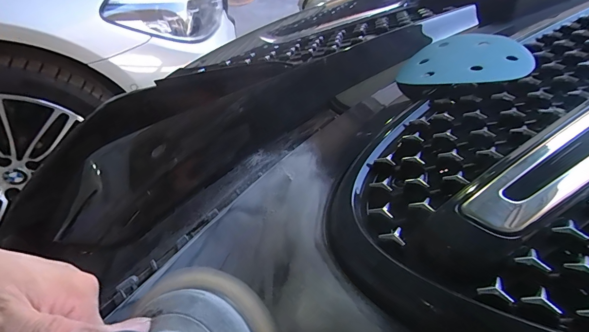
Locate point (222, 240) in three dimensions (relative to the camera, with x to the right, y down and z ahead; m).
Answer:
(-0.058, 0.061, 0.285)

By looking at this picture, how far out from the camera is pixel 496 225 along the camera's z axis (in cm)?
19.3

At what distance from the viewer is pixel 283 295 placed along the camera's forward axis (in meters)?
0.235

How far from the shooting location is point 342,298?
206 millimetres

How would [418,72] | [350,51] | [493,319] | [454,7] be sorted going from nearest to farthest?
1. [493,319]
2. [418,72]
3. [350,51]
4. [454,7]

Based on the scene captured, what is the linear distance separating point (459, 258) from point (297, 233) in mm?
107

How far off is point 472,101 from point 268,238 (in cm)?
19.9

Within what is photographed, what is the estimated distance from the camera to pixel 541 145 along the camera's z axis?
233 mm

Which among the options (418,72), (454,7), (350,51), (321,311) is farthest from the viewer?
(454,7)

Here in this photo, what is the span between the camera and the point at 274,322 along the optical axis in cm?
23.1

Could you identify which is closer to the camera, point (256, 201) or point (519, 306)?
point (519, 306)

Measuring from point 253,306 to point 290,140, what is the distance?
0.166 meters

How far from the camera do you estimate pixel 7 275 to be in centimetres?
18.5

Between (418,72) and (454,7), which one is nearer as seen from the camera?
(418,72)

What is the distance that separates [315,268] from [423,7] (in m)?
0.429

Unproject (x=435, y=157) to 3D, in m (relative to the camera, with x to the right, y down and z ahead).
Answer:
(0.101, -0.006, 0.250)

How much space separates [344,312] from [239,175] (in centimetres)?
17.3

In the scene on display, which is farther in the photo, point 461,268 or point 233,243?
point 233,243

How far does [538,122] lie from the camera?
0.256m

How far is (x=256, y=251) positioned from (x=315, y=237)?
0.054 m

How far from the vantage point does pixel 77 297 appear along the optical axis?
7.93 inches

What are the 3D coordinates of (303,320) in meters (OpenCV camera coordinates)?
(0.006, 0.096, 0.218)

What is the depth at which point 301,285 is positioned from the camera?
22.7 cm
